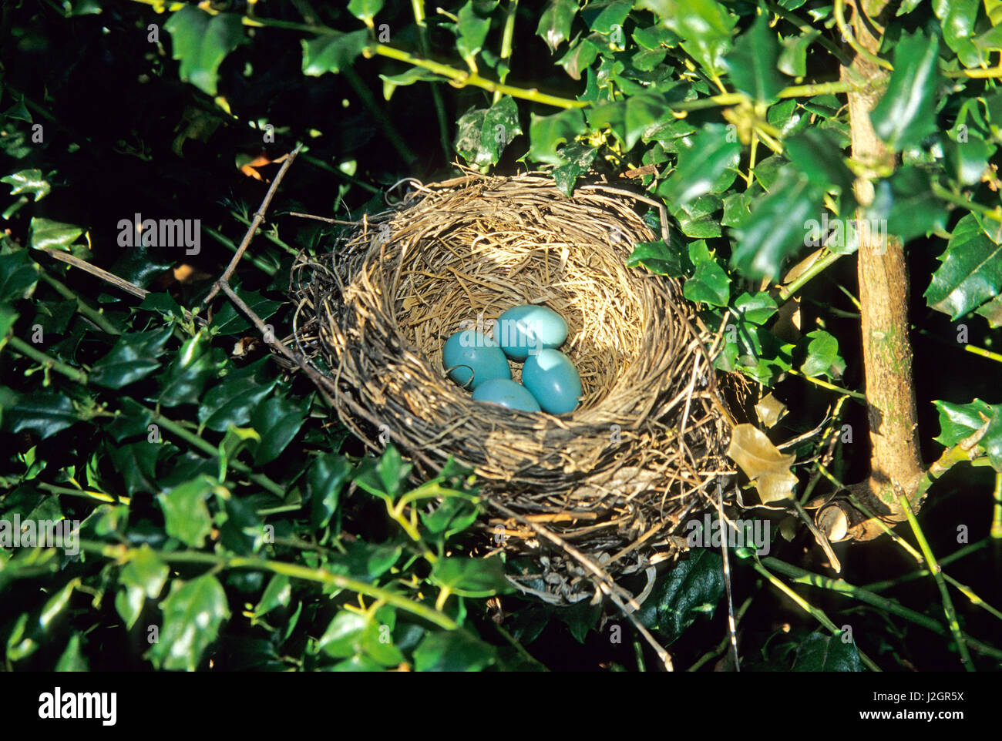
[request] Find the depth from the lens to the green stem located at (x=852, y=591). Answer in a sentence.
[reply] It's about 0.393 m away.
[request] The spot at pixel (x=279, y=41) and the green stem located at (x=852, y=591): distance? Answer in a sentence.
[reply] They're about 0.320 m apart.
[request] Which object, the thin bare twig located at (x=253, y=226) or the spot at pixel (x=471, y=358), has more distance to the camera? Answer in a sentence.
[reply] The spot at pixel (x=471, y=358) is more distant.
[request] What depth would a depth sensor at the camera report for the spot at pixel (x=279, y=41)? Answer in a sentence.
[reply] I'd estimate 0.423 m.
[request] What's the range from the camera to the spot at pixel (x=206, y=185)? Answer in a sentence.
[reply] That's 0.416 m.
